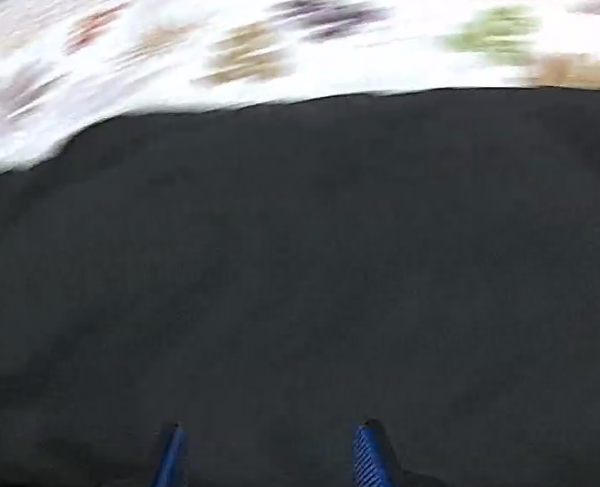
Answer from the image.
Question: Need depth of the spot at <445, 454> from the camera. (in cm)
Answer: ~16.6 cm

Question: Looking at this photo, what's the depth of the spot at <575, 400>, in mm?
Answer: ~165 mm

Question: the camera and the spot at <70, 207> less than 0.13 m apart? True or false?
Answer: false

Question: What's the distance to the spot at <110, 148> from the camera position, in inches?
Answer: ~10.9 in

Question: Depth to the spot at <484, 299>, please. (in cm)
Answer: ~19.6 cm

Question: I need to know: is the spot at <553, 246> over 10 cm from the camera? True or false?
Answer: true

